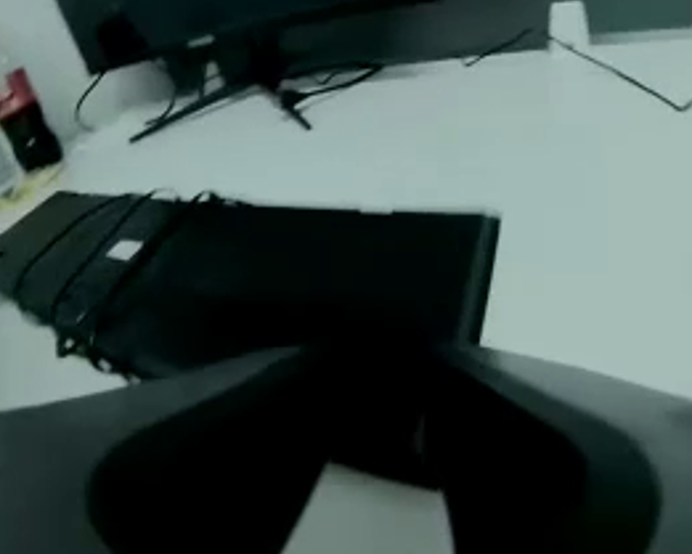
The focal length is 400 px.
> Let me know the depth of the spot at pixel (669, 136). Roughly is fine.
Approx. 21 cm
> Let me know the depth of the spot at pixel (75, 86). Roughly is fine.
Approx. 71 cm
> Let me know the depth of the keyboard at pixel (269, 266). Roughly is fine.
Approx. 20 cm
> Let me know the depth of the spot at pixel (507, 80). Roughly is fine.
Approx. 35 cm
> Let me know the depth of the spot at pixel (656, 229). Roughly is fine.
Approx. 17 cm
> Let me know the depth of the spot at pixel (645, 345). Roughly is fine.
Approx. 14 cm
